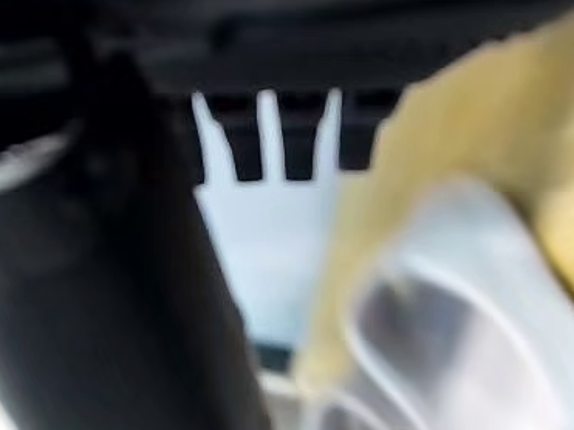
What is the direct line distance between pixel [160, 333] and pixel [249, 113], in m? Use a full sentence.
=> Pixel [249, 113] lies at a distance from pixel [160, 333] of about 0.068 m.
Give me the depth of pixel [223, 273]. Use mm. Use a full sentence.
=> Pixel [223, 273] lies at roughly 80 mm from the camera.
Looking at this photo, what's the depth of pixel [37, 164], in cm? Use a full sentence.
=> Measured from the camera, pixel [37, 164] is 5.3 cm away.
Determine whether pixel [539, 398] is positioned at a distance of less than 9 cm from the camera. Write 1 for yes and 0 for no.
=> 0
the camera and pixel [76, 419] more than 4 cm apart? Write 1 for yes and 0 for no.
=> 1
